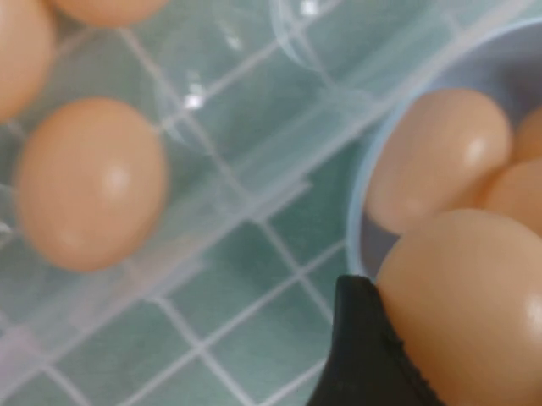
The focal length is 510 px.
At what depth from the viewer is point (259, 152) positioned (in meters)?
0.179

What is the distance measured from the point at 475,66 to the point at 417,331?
108 millimetres

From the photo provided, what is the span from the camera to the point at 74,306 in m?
0.185

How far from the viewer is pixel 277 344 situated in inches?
7.83

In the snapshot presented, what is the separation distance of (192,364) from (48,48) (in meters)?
0.120

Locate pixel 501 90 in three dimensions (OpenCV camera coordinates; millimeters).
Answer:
(81, -42, 184)

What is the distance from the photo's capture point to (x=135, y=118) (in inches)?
5.96

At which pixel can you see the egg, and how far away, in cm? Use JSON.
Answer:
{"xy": [475, 304], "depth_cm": 10.0}

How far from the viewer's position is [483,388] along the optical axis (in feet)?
0.326

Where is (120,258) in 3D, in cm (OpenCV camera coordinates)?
(-4.4, 1.5, 15.1)

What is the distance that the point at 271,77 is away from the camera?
0.581 feet

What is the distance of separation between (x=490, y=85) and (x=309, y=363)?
0.123 m

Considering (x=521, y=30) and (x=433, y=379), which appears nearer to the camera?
(x=433, y=379)

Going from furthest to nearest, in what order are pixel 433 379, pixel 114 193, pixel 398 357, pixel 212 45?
1. pixel 212 45
2. pixel 114 193
3. pixel 433 379
4. pixel 398 357

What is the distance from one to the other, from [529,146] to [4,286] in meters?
0.181

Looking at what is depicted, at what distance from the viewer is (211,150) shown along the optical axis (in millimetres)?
179

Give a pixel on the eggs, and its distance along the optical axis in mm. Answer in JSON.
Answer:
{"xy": [89, 182], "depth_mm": 139}

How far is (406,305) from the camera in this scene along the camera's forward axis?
106mm

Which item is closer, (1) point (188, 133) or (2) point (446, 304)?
(2) point (446, 304)
